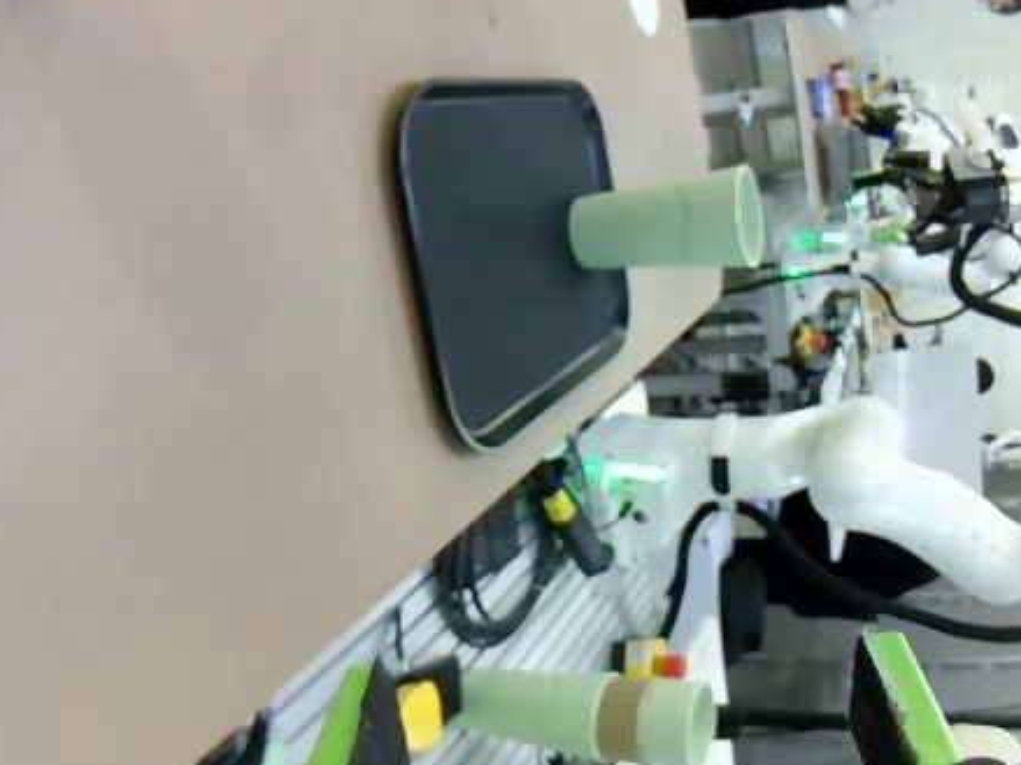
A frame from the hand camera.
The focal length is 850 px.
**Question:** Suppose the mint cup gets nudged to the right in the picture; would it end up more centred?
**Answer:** no

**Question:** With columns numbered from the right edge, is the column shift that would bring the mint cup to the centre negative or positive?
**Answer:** positive

